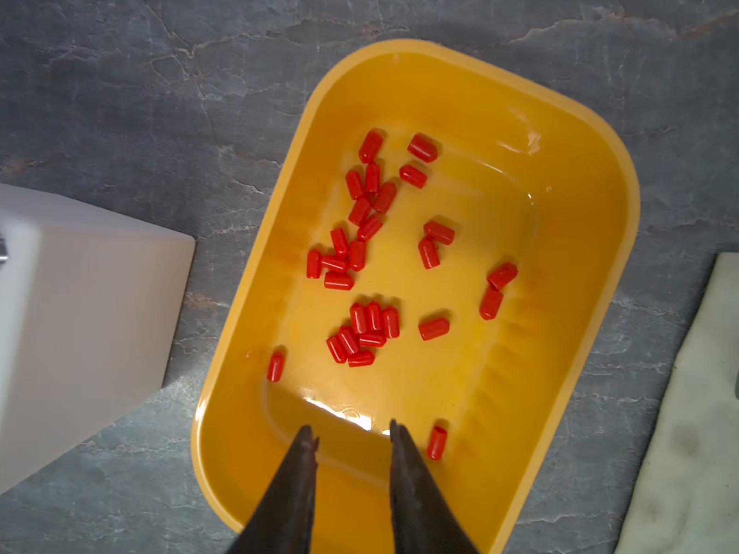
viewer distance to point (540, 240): 21.1 centimetres
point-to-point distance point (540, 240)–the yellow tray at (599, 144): 6.7 centimetres
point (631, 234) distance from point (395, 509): 15.9 centimetres
